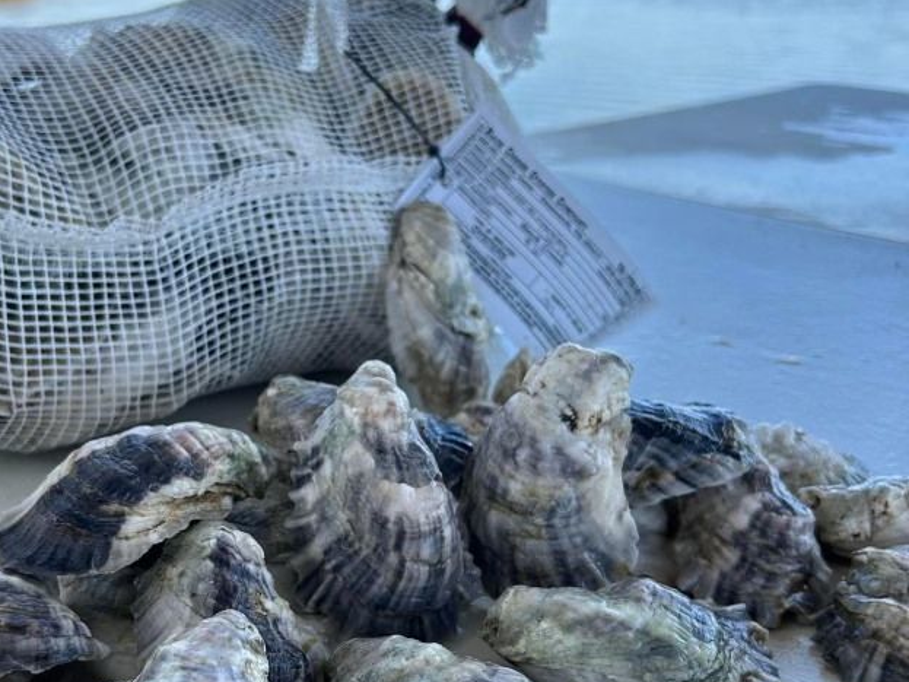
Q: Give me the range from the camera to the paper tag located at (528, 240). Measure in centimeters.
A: 51.3
